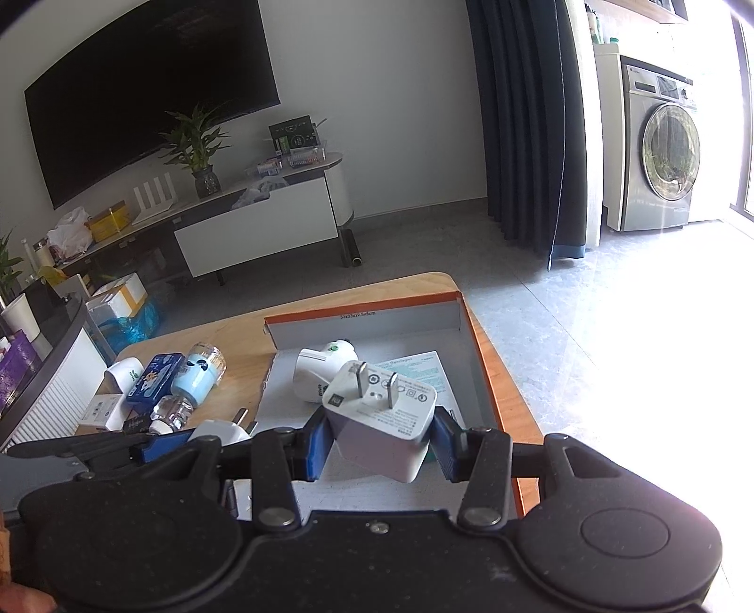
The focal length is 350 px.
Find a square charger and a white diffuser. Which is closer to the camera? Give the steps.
Square charger: at (384, 420), depth ~ 11.3 cm
White diffuser: at (322, 372), depth ~ 30.6 cm
Comparison: 11.3 < 30.6
Closer to the camera: square charger
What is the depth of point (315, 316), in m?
0.389
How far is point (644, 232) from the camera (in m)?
1.312
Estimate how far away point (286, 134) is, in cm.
129.1
